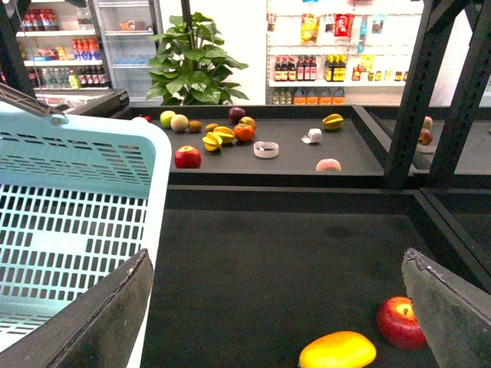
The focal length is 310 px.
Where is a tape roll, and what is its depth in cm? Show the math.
Pixel: (266, 149)
Edges: (253, 150), (278, 150)
Size in pixels = 278 - 253 = 25 px
Actual size: about 9.5 cm
Distance = focal length * actual size / size in pixels = 310 * 9.5 / 25 = 117.8 cm
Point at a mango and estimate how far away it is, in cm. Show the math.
Pixel: (337, 351)
Edges: (303, 349), (375, 349)
Size in pixels = 375 - 303 = 72 px
Actual size: about 11.3 cm
Distance = focal length * actual size / size in pixels = 310 * 11.3 / 72 = 48.7 cm
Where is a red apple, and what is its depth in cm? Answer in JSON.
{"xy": [187, 157], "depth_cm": 102.7}
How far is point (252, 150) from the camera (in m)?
1.19
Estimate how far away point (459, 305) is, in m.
0.07
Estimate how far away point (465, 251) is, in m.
0.61
